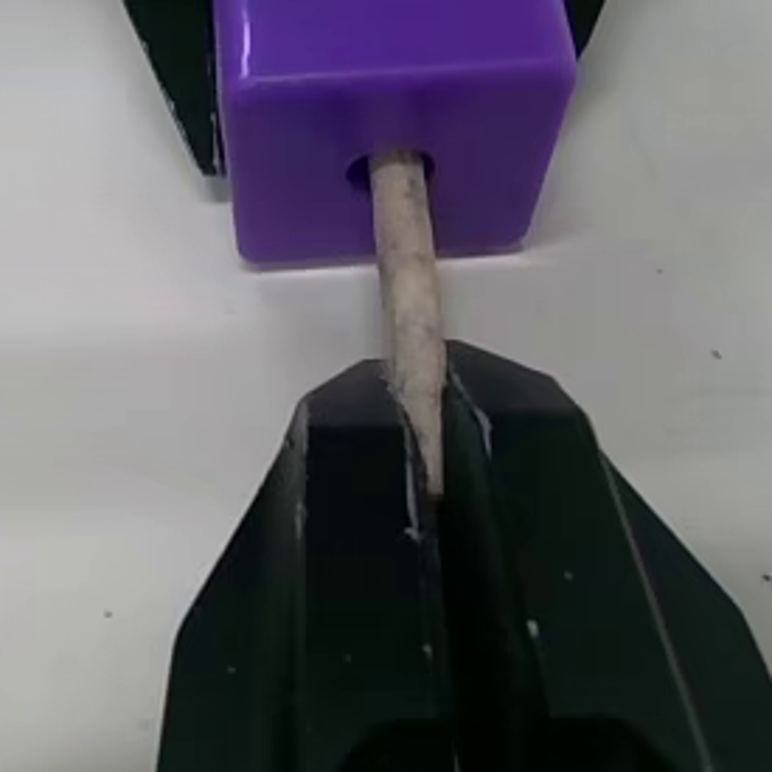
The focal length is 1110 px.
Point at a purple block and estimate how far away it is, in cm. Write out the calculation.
Pixel: (391, 18)
Edges: (216, 50), (567, 27)
Apparent span = √((567 - 216)² + (50 - 27)²) = 352 px
True span ≈ 3.0 cm
Depth = focal length · true span / apparent span = 1110 · 3.0 / 352 = 9.5 cm
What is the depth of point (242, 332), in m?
0.106
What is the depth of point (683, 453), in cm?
10.0
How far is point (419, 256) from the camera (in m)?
0.100
